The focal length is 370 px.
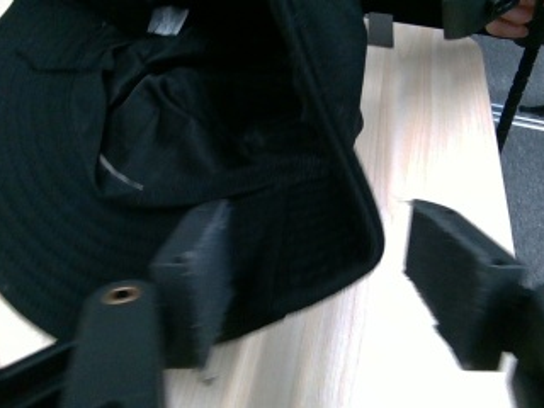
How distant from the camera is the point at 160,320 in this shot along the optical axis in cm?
6.7

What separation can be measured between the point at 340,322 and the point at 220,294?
100mm

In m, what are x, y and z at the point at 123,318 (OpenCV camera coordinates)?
(-0.024, 0.019, 0.061)

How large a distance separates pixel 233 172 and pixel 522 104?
135.8cm

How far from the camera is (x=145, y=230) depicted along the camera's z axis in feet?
0.632

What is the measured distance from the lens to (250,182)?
205 mm

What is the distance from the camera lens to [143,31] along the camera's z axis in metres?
0.275

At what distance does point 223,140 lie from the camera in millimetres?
222

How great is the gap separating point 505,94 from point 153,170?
4.547ft

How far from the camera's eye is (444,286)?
8.2 cm

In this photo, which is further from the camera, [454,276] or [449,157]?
[449,157]

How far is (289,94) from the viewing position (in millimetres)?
239

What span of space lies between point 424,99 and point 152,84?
0.188 metres

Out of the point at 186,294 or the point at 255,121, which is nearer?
the point at 186,294

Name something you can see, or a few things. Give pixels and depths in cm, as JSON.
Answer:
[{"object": "little white tag", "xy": [167, 19], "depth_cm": 27.3}, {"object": "hat", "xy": [148, 153], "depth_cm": 21.7}]

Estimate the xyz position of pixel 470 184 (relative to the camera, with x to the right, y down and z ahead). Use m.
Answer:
(0.121, -0.012, 0.219)

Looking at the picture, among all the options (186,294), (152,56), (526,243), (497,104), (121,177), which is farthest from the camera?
(497,104)

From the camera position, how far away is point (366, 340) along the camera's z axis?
0.168 m
